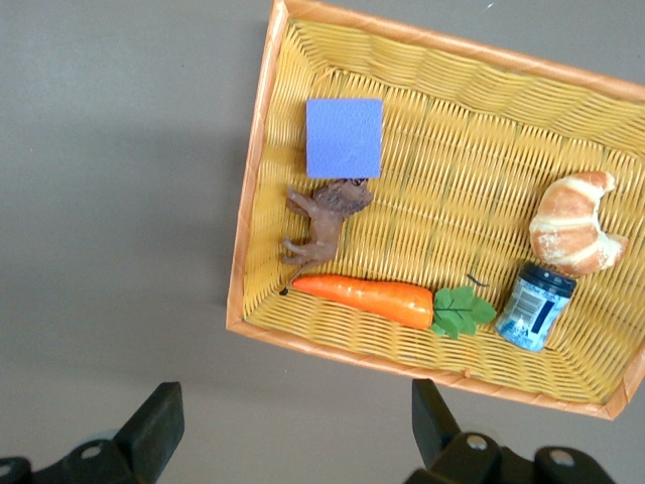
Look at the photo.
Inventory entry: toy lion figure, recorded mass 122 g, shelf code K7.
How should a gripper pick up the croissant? Grip it lightly around the middle so it doesn't get squashed.
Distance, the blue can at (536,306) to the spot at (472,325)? 6.3 cm.
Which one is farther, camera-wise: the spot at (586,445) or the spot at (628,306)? The spot at (586,445).
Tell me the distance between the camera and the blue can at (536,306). 36.3 cm.
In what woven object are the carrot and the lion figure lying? Basket
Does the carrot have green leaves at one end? Yes, it does
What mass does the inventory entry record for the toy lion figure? 122 g
